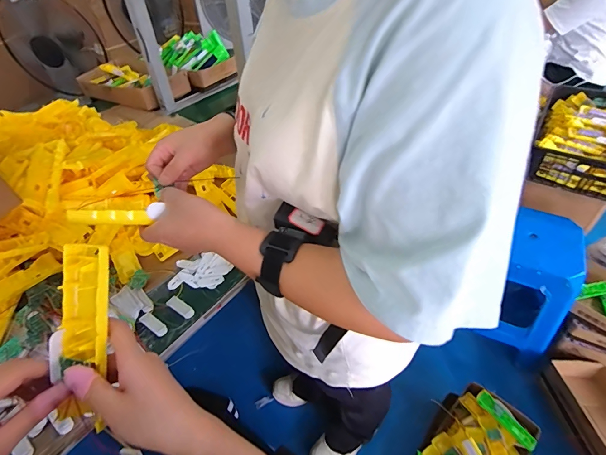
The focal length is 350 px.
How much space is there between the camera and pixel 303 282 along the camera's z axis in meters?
0.32

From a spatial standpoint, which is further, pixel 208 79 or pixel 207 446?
pixel 208 79

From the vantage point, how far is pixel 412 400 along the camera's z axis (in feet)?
3.85

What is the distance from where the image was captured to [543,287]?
1080 millimetres

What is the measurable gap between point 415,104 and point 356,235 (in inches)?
5.17

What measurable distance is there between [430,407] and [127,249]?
105.3cm

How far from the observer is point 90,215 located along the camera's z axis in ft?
1.19

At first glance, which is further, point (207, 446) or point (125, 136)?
point (125, 136)

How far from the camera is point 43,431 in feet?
1.64

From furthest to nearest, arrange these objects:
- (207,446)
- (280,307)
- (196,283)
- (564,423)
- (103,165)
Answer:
(564,423)
(103,165)
(196,283)
(280,307)
(207,446)

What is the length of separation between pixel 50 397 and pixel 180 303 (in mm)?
362

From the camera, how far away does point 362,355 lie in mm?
505

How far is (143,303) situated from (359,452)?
2.988 ft

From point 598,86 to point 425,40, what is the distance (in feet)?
6.60

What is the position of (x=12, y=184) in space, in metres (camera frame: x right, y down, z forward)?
(-0.556, -0.083, 0.663)

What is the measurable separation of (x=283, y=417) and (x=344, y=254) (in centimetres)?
111.1

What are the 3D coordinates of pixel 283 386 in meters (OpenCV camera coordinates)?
(-0.069, 0.567, 1.233)

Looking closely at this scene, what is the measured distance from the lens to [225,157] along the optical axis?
1.765 feet

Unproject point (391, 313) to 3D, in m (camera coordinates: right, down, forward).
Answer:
(0.064, 0.062, 0.250)

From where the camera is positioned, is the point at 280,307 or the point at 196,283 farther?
the point at 196,283

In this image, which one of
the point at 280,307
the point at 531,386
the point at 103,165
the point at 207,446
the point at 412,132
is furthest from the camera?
the point at 531,386

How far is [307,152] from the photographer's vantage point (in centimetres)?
30.8

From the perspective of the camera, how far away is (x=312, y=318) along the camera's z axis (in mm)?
471
